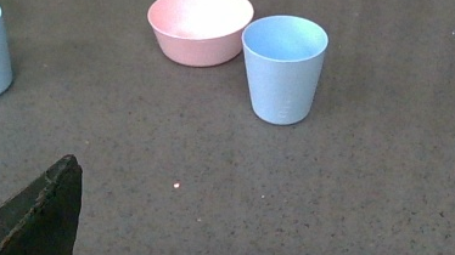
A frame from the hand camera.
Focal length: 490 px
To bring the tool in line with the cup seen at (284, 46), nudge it right.
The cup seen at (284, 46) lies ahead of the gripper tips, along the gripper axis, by 14 inches.
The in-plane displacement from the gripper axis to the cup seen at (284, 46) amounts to 1 inch right and 6 inches down.
